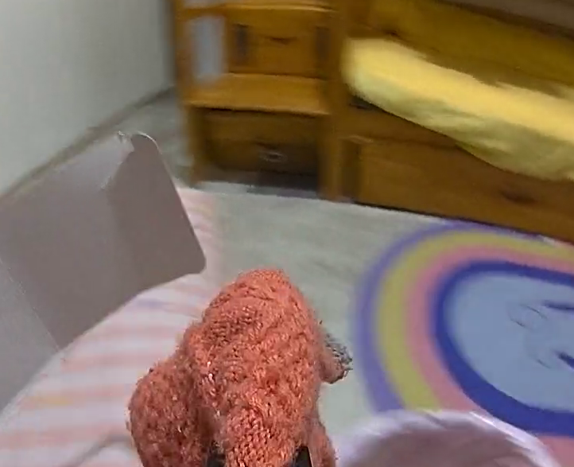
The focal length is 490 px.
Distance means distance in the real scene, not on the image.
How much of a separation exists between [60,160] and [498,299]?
5.214 ft

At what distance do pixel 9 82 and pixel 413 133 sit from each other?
1.280m

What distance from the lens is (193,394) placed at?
12.2 centimetres

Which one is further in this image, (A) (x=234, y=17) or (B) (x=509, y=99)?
(A) (x=234, y=17)

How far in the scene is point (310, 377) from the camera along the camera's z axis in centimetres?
11.8

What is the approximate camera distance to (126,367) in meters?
0.307

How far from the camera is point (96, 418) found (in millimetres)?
269

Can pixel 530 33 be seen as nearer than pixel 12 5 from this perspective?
No

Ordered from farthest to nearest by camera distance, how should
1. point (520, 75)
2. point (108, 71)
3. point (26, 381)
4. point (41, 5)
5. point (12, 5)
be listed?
point (108, 71) > point (520, 75) > point (41, 5) > point (12, 5) > point (26, 381)

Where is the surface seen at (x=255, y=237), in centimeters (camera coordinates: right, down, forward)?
(-8.1, 1.0, 127.2)

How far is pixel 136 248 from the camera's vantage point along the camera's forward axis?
0.221 meters

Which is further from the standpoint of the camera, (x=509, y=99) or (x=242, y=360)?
(x=509, y=99)

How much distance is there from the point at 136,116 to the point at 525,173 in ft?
5.760

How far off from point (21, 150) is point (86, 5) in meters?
0.689

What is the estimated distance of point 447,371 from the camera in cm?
86.4

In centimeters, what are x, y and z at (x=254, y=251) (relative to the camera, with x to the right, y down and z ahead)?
(-8.1, 4.5, 121.4)

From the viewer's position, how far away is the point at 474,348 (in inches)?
36.04

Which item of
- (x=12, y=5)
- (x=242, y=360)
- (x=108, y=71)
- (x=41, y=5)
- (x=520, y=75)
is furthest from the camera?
(x=108, y=71)

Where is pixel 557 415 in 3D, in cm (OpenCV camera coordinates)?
(51.0, 30.8, 76.5)

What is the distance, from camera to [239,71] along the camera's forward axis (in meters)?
1.664

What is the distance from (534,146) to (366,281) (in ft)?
1.953

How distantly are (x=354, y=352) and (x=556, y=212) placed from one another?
789mm

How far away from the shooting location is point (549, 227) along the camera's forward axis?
1.285m
